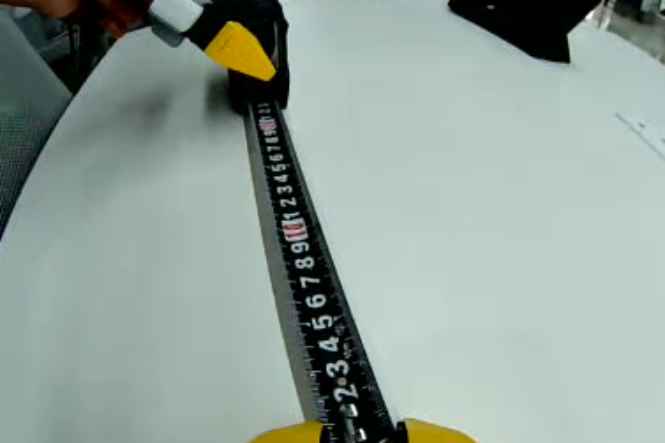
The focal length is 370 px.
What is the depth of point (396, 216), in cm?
20.0
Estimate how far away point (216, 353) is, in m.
0.141
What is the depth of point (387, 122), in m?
0.261
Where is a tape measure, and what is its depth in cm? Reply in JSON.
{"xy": [330, 362], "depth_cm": 12.5}
